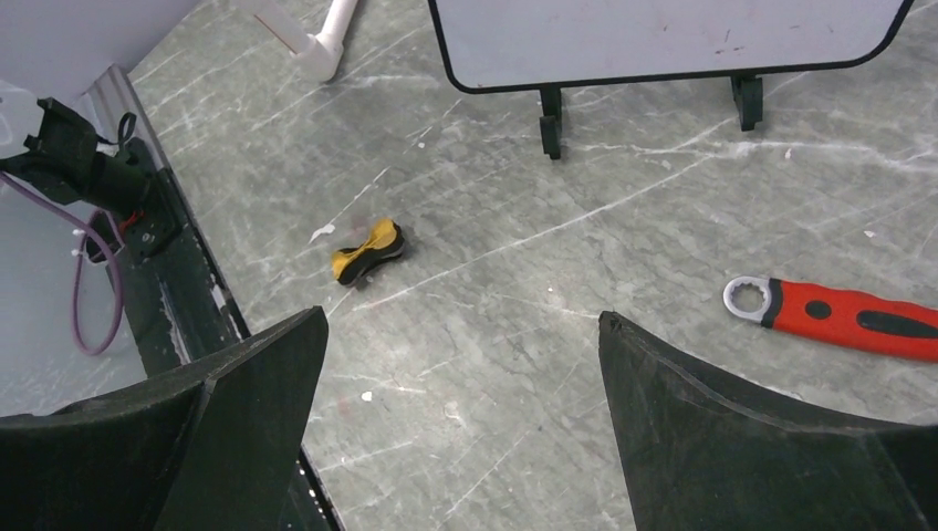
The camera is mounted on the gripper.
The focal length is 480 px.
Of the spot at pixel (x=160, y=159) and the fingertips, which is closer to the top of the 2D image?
The spot at pixel (x=160, y=159) is nearer the top of the 2D image than the fingertips.
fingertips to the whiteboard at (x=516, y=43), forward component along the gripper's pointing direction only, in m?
Around 0.271 m forward.
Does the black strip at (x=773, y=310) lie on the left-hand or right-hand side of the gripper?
My answer: right.
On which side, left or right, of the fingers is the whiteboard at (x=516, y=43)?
I'd say right.
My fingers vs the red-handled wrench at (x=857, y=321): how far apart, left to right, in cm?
From here, 24.0 cm to the right.
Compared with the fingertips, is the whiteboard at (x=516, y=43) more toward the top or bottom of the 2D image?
The whiteboard at (x=516, y=43) is nearer the top of the 2D image than the fingertips.
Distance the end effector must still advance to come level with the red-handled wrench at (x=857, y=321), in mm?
Something like 81 mm.
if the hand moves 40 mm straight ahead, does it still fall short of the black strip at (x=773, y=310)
Yep
